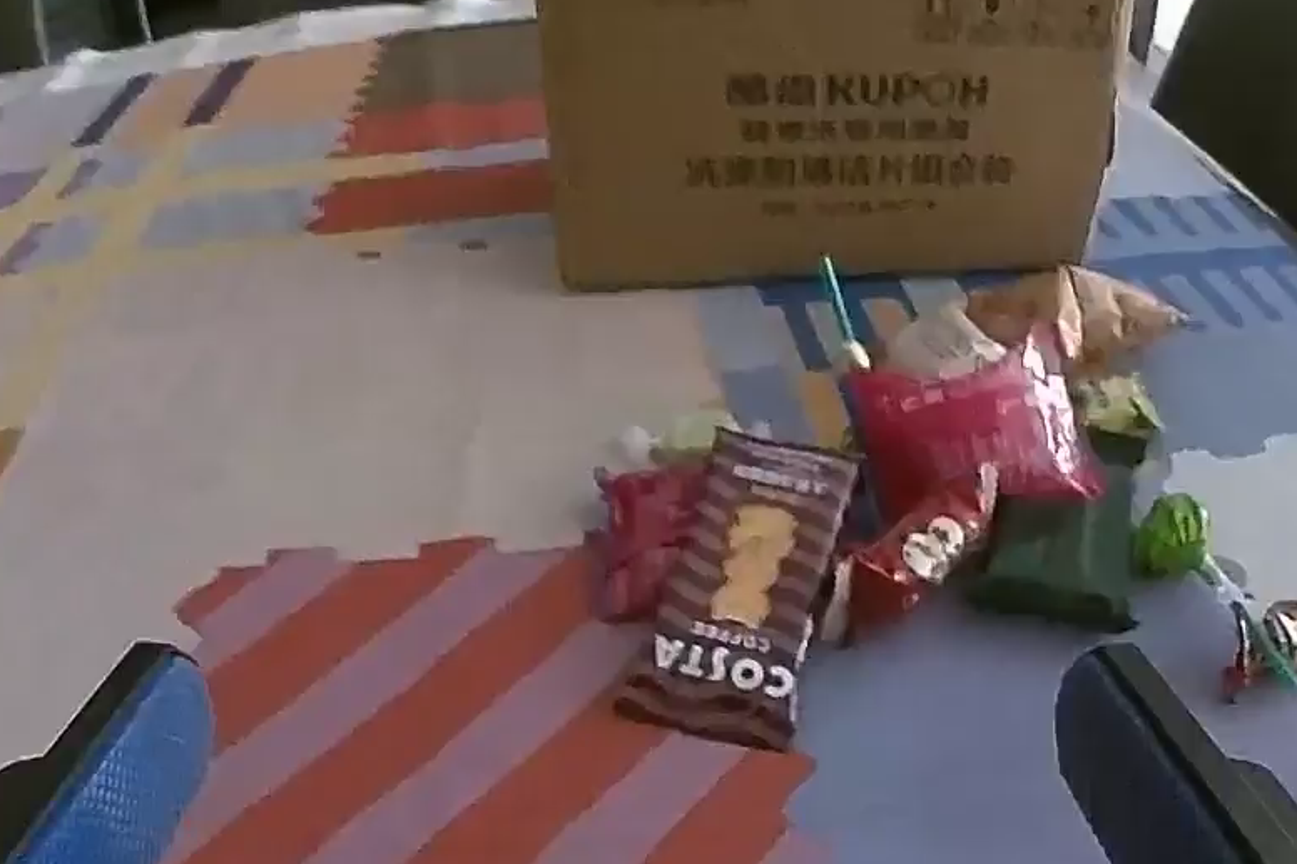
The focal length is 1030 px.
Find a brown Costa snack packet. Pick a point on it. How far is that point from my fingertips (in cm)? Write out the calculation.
Where the fingertips would meet: pixel (630, 627), depth ≈ 13.1 cm
Brown Costa snack packet: pixel (732, 622), depth ≈ 26.5 cm
Ahead = object depth - fingertip depth = 26.5 - 13.1 = 13.4 cm
Right of the fingertips ≈ 2.7 cm
Down from the fingertips ≈ 3.5 cm
Distance = √(ahead² + right² + down²) = √(13.4² + 2.7² + 3.5²) = 14.1 cm
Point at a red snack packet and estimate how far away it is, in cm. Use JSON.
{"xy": [928, 433], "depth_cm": 29.0}
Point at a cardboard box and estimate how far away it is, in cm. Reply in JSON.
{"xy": [873, 71], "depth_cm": 36.4}
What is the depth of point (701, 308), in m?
0.414
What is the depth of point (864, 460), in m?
0.309
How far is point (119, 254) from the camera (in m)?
0.484
